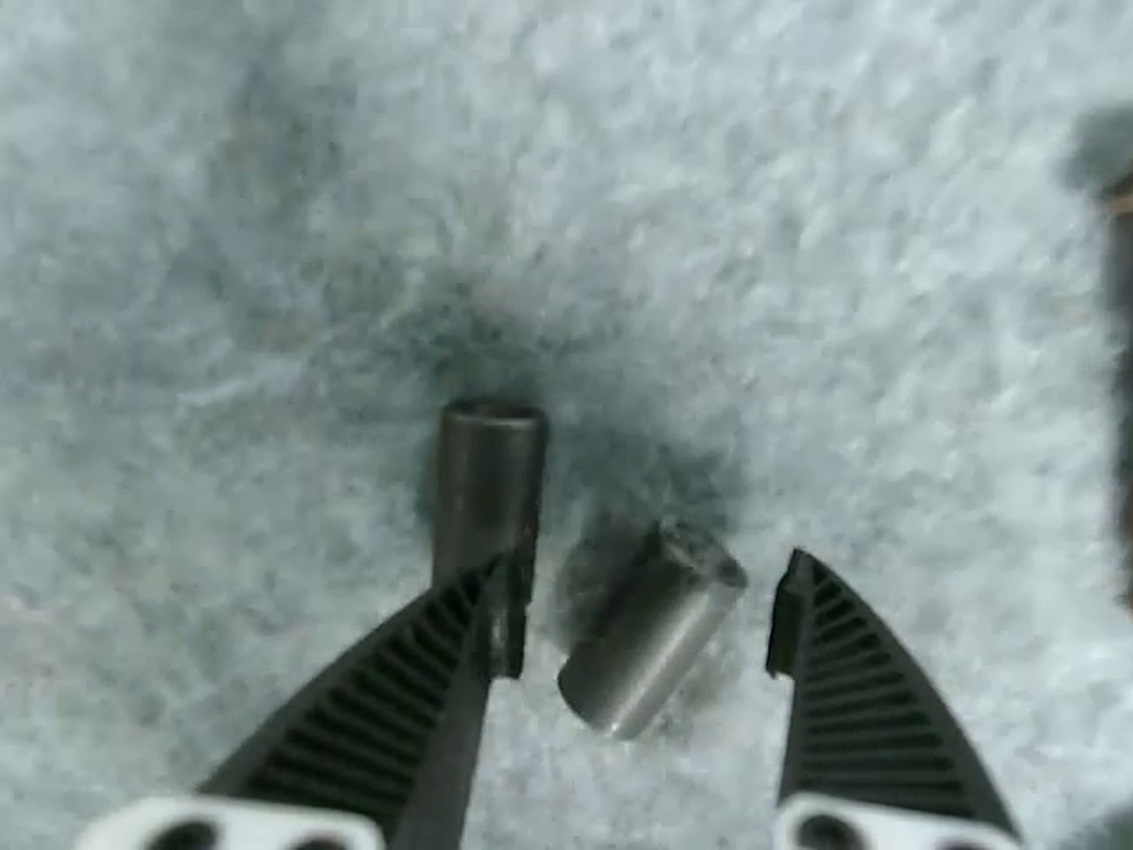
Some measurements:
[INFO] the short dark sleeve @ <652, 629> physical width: 1.7 cm
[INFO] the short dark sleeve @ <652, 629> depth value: 12.6 cm
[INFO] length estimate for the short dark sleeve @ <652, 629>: 3.6 cm
